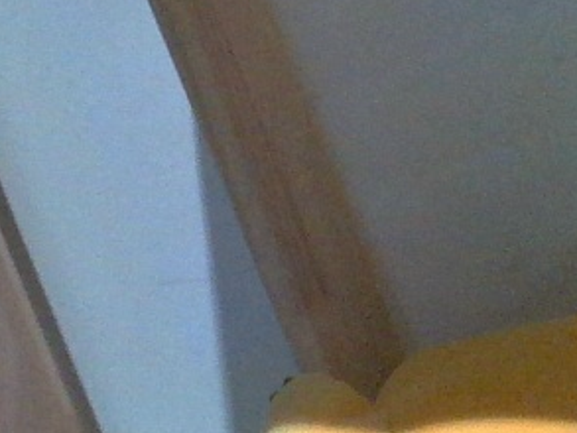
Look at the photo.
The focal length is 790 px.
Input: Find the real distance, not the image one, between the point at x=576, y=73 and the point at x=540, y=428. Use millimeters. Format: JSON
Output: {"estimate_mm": 179}
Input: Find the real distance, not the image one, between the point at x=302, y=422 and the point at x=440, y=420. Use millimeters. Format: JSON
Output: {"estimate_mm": 46}
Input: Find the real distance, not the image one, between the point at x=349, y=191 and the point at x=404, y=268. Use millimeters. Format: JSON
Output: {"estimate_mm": 47}
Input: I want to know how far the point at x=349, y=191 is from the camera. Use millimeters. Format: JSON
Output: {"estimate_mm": 407}
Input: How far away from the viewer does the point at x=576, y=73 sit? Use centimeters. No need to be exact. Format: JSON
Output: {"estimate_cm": 34}
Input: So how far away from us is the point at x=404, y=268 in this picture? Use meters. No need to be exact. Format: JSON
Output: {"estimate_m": 0.40}
